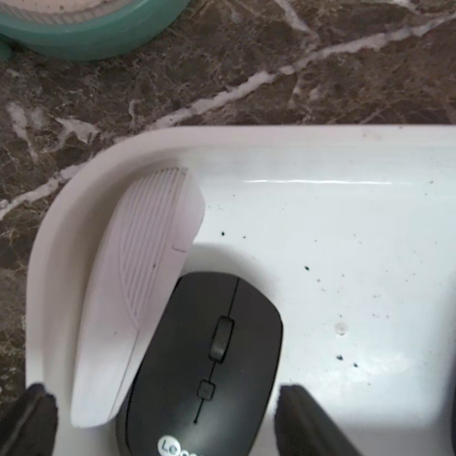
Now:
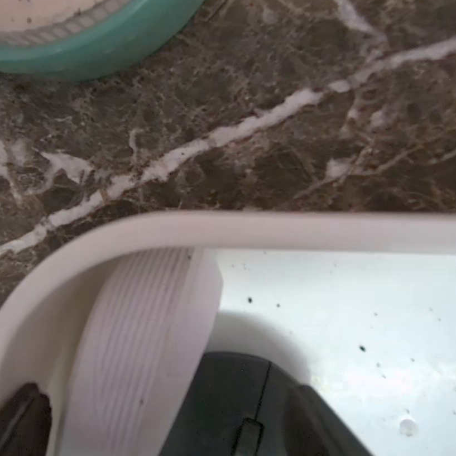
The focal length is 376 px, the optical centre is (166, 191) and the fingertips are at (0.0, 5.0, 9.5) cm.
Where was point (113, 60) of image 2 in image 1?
[122, 41]
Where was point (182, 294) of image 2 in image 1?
[180, 196]
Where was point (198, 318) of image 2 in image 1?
[190, 220]
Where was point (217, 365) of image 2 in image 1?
[196, 282]
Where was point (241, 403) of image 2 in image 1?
[217, 306]
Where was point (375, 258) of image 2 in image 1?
[313, 194]
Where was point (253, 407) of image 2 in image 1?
[226, 307]
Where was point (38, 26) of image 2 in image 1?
[73, 10]
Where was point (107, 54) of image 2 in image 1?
[122, 34]
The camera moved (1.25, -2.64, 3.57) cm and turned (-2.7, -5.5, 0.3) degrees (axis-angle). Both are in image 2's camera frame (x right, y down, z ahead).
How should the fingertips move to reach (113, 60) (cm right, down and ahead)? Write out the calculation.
In image 1: (122, 41)
Lens distortion: small
With the camera's turn undone = (122, 41) rotated by (2.7, 5.5, -0.3) degrees = (157, 21)
Parallax in x = 157 - 113 = 44 px
Pixels from centre = 157 - 166 = -9 px
Depth = (focal length * move right - pixels from centre * move ahead) / parallax = (376 * 1.25 - (-9) * 3.57) / 44 = (470 - (-32.13)) / 44 = 502.13 / 44 = 11.4 cm
Right of the camera ~ -1.6 cm
Down from the camera ~ -3.7 cm
From the fingertips = (right, down, depth) - fingertips = (-1.6, -3.7, 11.4) - (0.0, 5.0, 9.5) = (-1.6, -8.7, 1.9) cm
Between the fingers? no
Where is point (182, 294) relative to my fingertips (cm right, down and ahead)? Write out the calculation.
In image 1: (180, 196)
Lens distortion: small
With the camera's turn undone = (180, 196) rotated by (2.7, 5.5, -0.3) degrees = (216, 178)
Parallax in y = 178 - 294 = -116 px
Pixels from centre = 178 - 191 = -13 px
Depth = (focal length * move down - pixels from centre * move ahead) / parallax = (376 * (-2.64) - (-13) * 3.57) / (-116) = (-992.64 - (-46.41)) / (-116) = -946.23 / (-116) = 8.2 cm
Right of the camera = (x - centre x) * depth / focal length = (182 - 166) * 8.2 / 376 = 0.3 cm
Down from the camera = (y - centre y) * depth / focal length = (294 - 191) * 8.2 / 376 = 2.2 cm
From the fingertips = (right, down, depth) - fingertips = (0.3, 2.2, 8.2) - (0.0, 5.0, 9.5) = (0.3, -2.8, -1.3) cm
Between the fingers? no
